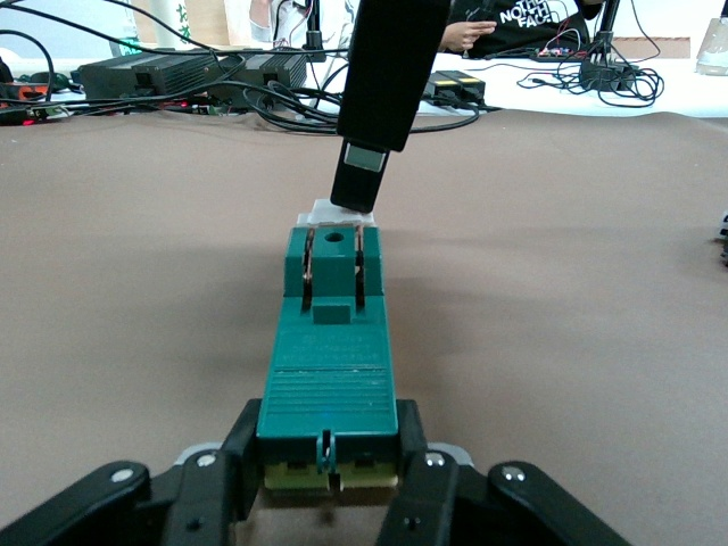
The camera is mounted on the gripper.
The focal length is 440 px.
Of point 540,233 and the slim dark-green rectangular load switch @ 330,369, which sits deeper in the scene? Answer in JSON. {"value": "point 540,233"}
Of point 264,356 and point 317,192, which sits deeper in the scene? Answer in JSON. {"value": "point 317,192"}
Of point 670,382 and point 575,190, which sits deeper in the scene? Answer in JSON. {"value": "point 575,190"}
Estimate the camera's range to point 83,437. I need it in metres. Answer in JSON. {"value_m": 0.166}
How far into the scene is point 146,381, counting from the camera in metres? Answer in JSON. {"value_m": 0.190}
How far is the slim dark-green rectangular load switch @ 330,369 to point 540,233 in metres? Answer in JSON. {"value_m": 0.208}
